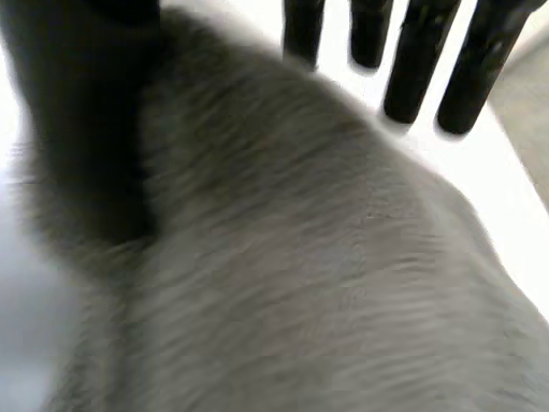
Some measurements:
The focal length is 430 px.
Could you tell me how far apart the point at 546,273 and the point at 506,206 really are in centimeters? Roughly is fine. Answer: 9 centimetres
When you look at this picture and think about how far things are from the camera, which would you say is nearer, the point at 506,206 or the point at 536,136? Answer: the point at 506,206
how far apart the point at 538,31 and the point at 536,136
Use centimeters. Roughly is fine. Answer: 19 centimetres
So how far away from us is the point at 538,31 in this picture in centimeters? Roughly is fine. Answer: 70 centimetres
